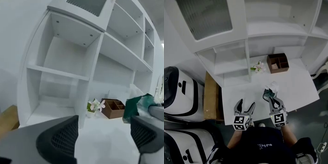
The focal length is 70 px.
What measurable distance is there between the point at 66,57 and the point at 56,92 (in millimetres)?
291

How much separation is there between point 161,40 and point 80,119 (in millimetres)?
5243

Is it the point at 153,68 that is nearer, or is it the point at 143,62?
the point at 143,62

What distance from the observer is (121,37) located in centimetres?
60.1

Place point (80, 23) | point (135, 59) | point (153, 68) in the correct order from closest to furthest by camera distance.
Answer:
point (80, 23)
point (135, 59)
point (153, 68)

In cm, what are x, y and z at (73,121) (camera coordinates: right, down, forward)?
(-1.3, 4.9, 8.3)

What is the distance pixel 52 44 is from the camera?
0.514 metres

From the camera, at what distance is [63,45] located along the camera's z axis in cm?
53.3

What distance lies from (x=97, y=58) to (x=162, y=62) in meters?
1.924

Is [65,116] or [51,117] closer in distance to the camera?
[51,117]

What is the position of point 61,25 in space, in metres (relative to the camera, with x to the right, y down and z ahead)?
(-0.124, -0.283, 0.310)

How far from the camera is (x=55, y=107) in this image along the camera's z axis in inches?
18.79

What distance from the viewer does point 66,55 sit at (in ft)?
1.802

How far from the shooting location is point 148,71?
1.725ft

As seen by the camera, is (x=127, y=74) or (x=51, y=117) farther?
(x=127, y=74)

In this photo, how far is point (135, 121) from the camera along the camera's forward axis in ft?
0.179

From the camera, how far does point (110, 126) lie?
1.105 ft

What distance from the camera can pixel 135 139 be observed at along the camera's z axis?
0.046 meters

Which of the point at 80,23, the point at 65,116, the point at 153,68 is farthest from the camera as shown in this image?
the point at 153,68

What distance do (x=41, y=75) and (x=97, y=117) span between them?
18.39 inches

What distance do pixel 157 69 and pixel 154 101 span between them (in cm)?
148.5

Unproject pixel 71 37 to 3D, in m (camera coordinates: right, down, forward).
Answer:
(-0.081, -0.279, 0.411)

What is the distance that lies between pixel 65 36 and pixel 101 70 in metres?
0.395
